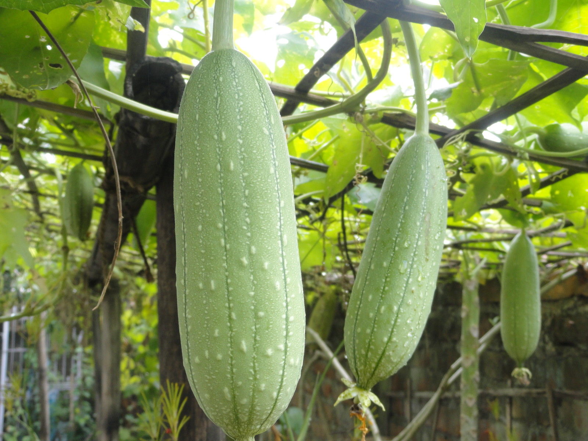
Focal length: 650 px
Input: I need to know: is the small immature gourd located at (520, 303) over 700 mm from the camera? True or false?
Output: True.
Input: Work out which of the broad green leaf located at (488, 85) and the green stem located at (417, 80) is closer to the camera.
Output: The green stem.
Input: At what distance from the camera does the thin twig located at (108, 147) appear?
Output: 548 mm.
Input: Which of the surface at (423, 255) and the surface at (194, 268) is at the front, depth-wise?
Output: The surface at (194, 268).
